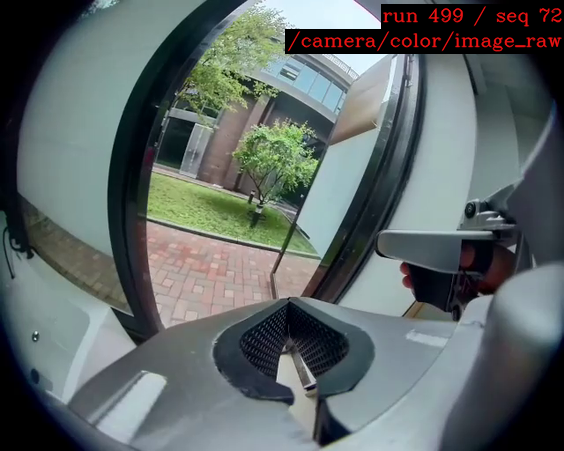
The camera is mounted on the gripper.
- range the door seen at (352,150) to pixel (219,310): 1.55 m
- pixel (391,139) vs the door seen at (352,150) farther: The door seen at (352,150)
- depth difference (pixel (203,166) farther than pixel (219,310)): 4.49 m
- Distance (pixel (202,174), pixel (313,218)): 6.58 m
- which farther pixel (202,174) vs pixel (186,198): Pixel (202,174)
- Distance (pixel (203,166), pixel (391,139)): 7.04 m
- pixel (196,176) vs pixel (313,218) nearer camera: Pixel (313,218)
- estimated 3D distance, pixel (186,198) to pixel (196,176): 3.68 m
